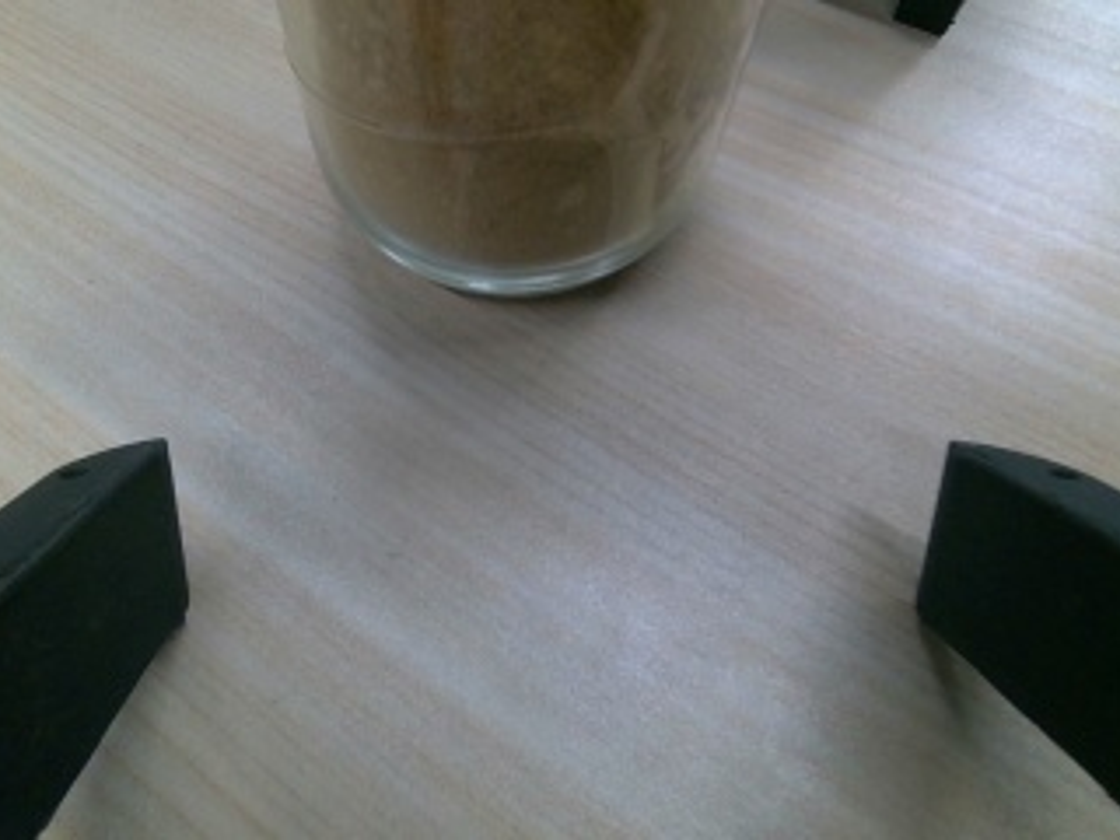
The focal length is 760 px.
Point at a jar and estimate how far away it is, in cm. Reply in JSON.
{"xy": [523, 141], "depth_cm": 10.8}
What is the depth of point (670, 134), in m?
0.116
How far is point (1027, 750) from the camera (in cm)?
11.5
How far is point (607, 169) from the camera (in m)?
0.116
